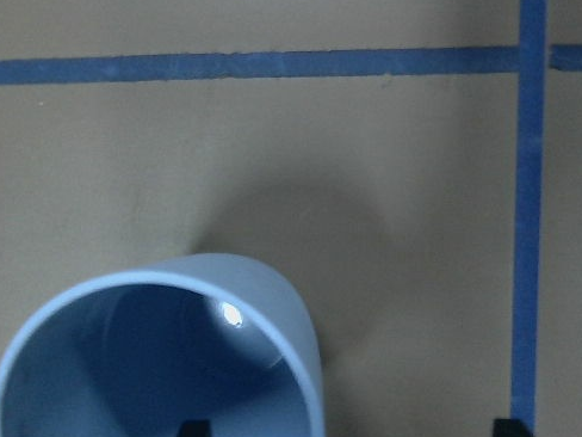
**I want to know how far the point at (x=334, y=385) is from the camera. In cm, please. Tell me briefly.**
Estimated at 22.7 centimeters.

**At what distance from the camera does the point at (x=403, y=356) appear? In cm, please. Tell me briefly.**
Looks like 22.3 centimeters.

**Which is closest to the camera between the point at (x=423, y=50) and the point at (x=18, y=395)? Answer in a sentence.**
The point at (x=18, y=395) is closest.

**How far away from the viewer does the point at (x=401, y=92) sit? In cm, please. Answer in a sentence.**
It's about 21.3 centimeters away.

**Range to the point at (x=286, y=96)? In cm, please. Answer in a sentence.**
I'd say 21.8 centimeters.

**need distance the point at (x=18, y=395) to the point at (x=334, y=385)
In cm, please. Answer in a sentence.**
That's roughly 12.6 centimeters.

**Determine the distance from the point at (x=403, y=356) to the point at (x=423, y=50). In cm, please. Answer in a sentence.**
My estimate is 12.1 centimeters.

